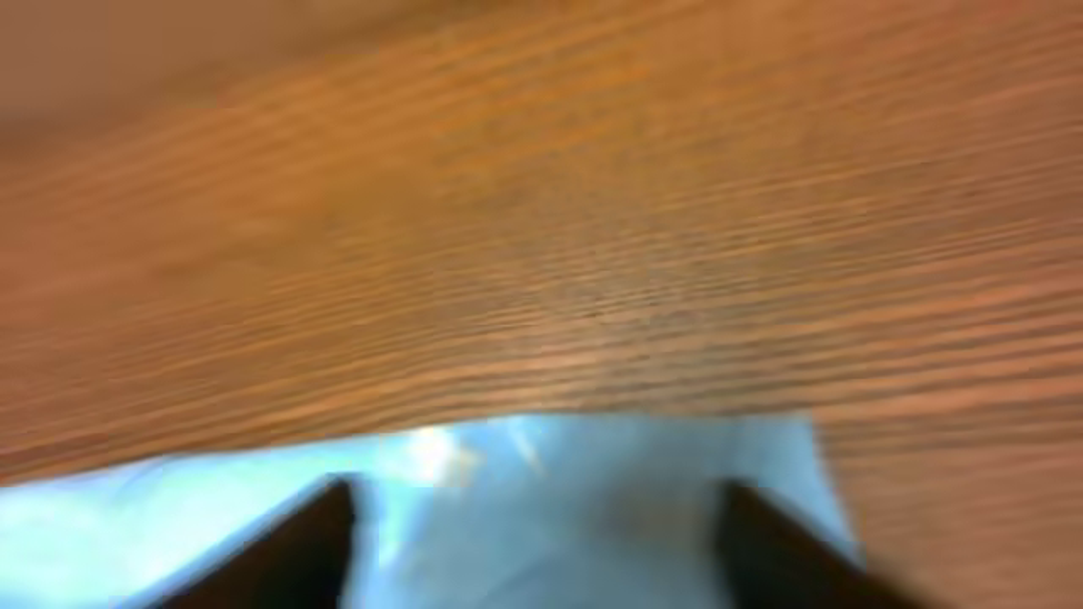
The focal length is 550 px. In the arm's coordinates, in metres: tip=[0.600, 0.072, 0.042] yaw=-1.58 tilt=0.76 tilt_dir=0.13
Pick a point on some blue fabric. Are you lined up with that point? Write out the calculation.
Blue fabric: pixel (538, 510)
Where the gripper would land if lowered straight down: (560, 497)
Offset right in the image ≈ -0.006 m
Offset up in the image ≈ -0.003 m
Image right, in the arm's axes = (cos(yaw), sin(yaw)) = (cos(-1.58), sin(-1.58)) = (-0.009, -1.000)
Image up, in the arm's axes = (-sin(yaw), cos(yaw)) = (1.000, -0.009)
Move = offset right · image right + offset up · image up = -0.006 · (-0.009, -1.000) + (-0.003) · (1.000, -0.009) = (-0.003, 0.006) m
New position = tip + move = (0.600, 0.072) + (-0.003, 0.006) = (0.597, 0.078) m
Length of the move = √((-0.003)² + 0.006²) = 0.007 m
Lined up (within 0.02 m)? 0.007 < 0.02, so yes
